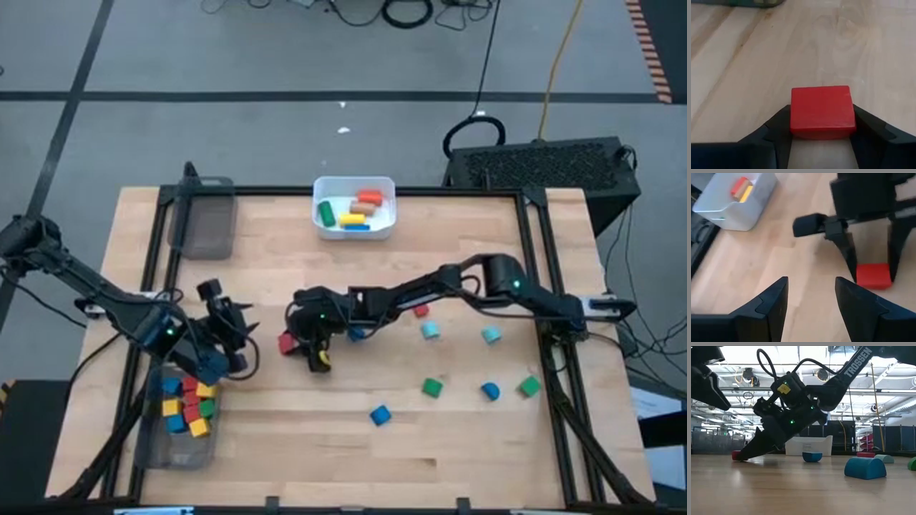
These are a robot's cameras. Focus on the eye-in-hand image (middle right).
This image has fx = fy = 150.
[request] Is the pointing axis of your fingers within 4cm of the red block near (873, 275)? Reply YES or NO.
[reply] NO
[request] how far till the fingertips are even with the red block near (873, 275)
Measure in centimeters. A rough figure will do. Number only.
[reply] 8
